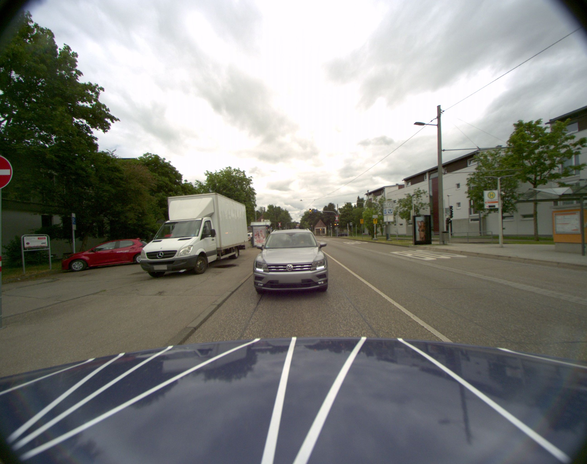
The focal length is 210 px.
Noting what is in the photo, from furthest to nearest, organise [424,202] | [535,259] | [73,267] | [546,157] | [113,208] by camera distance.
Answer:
[424,202] → [546,157] → [113,208] → [73,267] → [535,259]

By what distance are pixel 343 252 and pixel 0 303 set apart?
49.6 feet

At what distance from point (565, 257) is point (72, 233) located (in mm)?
27598

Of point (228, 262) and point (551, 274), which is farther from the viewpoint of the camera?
point (228, 262)

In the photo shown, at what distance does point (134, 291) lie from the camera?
6.16 m

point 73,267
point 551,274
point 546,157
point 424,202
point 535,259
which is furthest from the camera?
point 424,202

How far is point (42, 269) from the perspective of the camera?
11336mm

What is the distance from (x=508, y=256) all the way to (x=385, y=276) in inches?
258

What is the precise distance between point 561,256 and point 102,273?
20377mm

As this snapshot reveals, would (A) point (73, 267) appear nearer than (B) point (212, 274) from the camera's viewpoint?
No

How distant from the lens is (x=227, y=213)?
10.7 metres

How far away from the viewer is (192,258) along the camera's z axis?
24.0 ft

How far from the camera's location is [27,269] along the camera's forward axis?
11.6 meters

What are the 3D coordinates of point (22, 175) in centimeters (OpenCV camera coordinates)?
(-1185, -255, 897)

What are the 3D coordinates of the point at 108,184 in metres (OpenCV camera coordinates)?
(-12.61, -3.34, 13.96)

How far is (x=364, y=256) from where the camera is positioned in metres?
12.8

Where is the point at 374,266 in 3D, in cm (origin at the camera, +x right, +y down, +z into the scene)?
(356, 145, 924)

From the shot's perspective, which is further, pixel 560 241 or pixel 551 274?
pixel 560 241

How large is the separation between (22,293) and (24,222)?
44.2 ft

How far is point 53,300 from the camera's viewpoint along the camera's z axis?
5.69m

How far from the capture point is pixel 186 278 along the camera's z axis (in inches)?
305

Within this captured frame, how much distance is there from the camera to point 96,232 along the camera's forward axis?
1621 centimetres

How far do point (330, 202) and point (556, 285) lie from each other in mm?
74089
